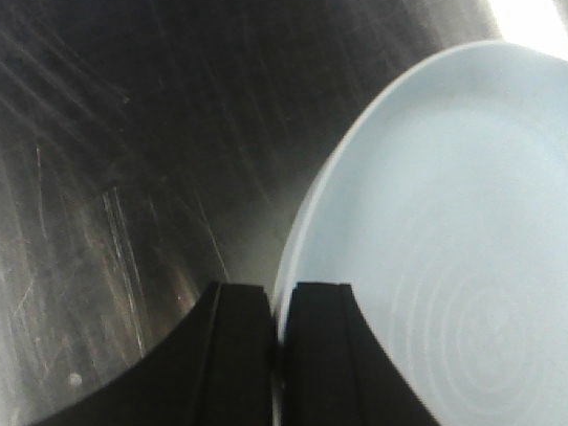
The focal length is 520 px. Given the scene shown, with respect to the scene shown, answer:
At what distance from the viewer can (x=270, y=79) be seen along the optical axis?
22.3cm

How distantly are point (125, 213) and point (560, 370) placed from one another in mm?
172

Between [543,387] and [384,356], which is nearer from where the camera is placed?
[384,356]

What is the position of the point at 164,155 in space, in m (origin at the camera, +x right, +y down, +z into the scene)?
(-0.048, -0.023, 0.204)

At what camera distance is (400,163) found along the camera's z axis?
0.149 m

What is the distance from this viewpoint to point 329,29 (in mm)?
234

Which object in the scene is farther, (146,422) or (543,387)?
(543,387)

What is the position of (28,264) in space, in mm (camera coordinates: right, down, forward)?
(-92, 18, 182)

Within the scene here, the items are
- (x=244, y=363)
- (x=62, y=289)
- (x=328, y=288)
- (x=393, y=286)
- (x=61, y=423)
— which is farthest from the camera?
(x=62, y=289)

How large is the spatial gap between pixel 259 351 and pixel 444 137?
100mm

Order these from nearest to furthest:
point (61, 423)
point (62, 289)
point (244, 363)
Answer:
point (61, 423)
point (244, 363)
point (62, 289)

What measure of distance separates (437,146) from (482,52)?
1.19 inches

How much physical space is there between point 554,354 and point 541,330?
0.49 inches

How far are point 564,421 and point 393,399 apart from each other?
0.487 feet

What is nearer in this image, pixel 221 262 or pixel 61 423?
pixel 61 423

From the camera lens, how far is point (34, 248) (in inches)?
7.24

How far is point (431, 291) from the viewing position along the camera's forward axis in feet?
0.518

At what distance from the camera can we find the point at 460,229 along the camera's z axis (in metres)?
0.164

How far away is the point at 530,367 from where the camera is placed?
186 mm

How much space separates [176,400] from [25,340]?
131 millimetres

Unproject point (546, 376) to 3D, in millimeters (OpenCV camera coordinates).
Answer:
(94, 59, 191)

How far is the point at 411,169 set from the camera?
0.152 m

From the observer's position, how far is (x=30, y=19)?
20.1cm
